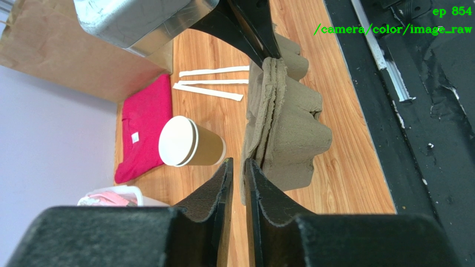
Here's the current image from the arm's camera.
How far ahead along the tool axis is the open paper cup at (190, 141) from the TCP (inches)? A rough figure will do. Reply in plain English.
7 in or so.
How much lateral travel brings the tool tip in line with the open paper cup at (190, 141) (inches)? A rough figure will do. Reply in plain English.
Something like 3 in left.
